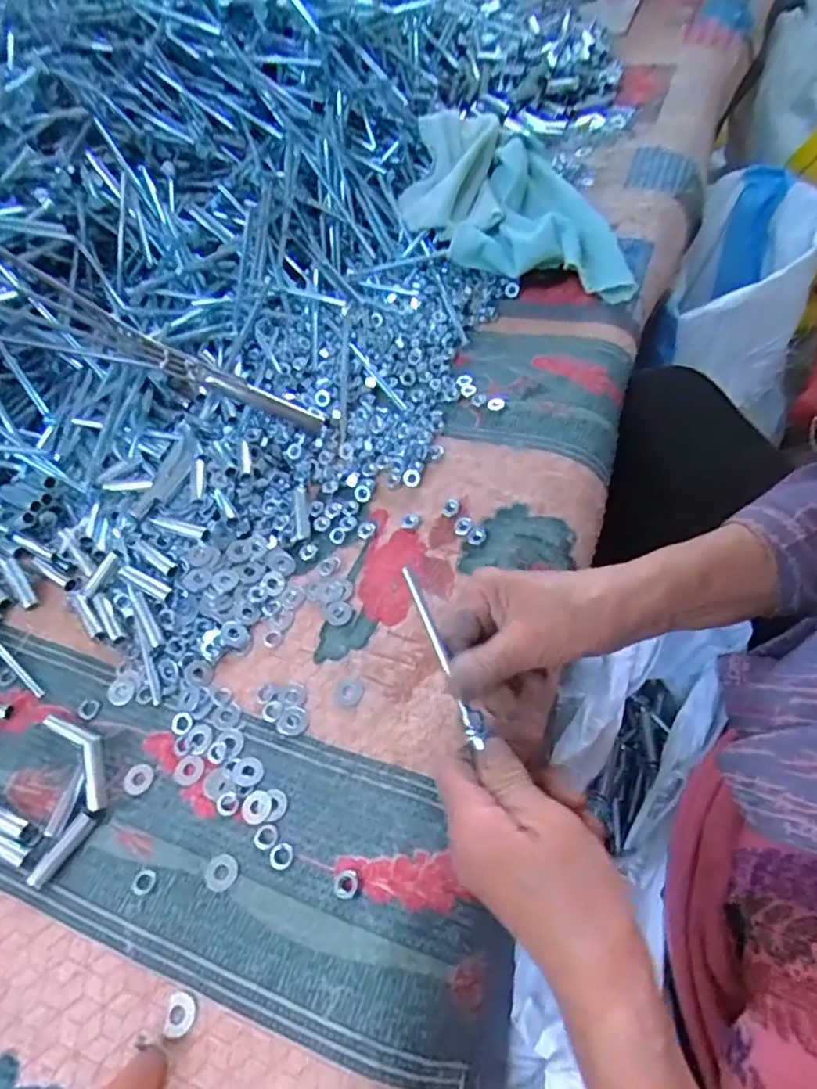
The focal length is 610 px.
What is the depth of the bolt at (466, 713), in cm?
33.0
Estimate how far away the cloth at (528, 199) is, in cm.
61.6
